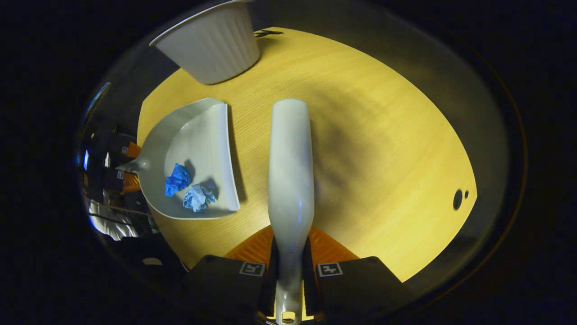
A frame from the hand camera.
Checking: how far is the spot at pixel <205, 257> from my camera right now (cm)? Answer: 6.1
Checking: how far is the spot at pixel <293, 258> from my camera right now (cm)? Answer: 8.8
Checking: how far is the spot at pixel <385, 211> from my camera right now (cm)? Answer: 18.9
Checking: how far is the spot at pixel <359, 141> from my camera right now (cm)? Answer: 19.7
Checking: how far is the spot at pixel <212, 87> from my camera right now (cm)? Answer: 21.1
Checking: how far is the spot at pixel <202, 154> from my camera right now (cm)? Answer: 20.4
